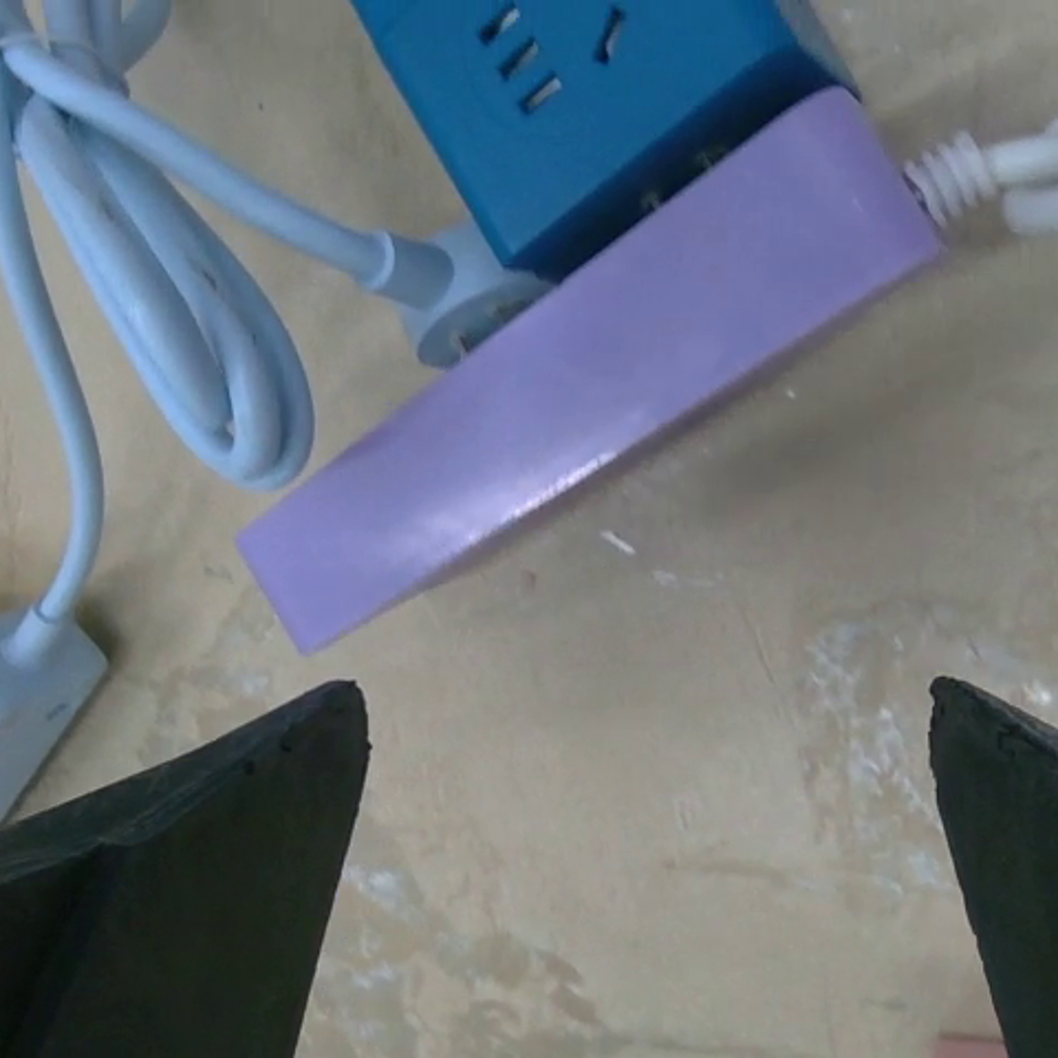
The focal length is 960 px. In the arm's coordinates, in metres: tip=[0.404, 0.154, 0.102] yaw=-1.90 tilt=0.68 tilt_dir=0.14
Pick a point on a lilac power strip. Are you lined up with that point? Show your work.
Lilac power strip: at (587, 408)
Going straight down, the gripper lands at: (768, 580)
Gap right in the picture ≈ -0.020 m
Gap up in the picture ≈ 0.044 m
Picture right, in the arm's axes = (cos(yaw), sin(yaw)) = (cos(-1.90), sin(-1.90)) = (-0.323, -0.946)
Picture up, in the arm's axes = (-sin(yaw), cos(yaw)) = (0.946, -0.323)
Move = gap right × picture right + gap up × picture up = -0.020 × (-0.323, -0.946) + 0.044 × (0.946, -0.323) = (0.048, 0.005) m
Goal = tip + move = (0.404, 0.154) + (0.048, 0.005) = (0.452, 0.159) m
Distance to move = √(0.048² + 0.005²) = 0.048 m
Lined up (within 0.02 m)? 0.048 ≥ 0.02, so no
